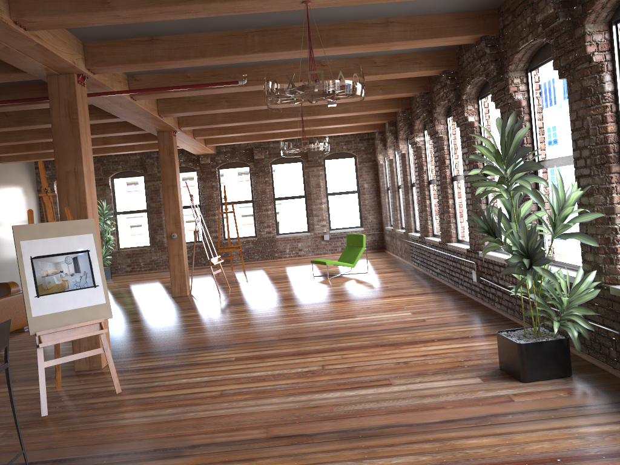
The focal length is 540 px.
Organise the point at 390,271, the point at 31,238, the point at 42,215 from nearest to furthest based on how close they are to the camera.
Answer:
the point at 31,238 → the point at 390,271 → the point at 42,215

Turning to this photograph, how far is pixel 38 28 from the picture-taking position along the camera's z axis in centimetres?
432

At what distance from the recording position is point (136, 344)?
6538mm

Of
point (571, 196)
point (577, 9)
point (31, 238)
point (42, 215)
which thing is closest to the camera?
point (571, 196)

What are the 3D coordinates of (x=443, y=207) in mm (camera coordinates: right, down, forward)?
(2142, 4, 8604)

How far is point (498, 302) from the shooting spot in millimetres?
6510

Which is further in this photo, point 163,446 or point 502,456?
point 163,446

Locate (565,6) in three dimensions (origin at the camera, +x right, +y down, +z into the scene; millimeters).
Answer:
(1999, -1572, 4200)

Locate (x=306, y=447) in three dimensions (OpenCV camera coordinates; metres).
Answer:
(-0.02, 1.51, 3.38)

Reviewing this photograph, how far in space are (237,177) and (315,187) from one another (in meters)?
2.21

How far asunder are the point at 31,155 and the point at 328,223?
25.1ft

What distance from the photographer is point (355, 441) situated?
11.2 ft

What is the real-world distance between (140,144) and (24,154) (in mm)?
2471

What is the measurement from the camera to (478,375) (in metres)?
4.38

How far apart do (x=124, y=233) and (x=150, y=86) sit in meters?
8.76

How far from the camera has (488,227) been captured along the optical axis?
14.0 ft

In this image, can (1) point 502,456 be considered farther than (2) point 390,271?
No

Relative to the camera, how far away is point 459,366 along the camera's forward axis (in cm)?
465

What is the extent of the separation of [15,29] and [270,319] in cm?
456

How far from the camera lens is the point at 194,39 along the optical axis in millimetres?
5573

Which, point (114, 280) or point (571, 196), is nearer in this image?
point (571, 196)

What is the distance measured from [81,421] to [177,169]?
636 cm

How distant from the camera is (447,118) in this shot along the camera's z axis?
27.8ft
